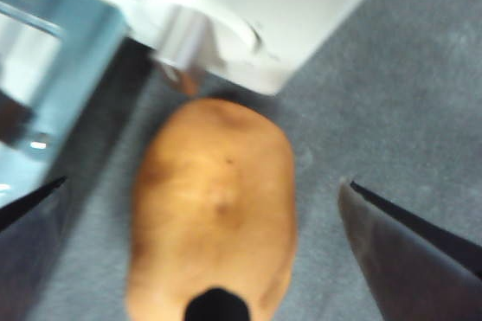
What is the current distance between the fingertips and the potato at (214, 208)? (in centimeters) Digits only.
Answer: 0.9
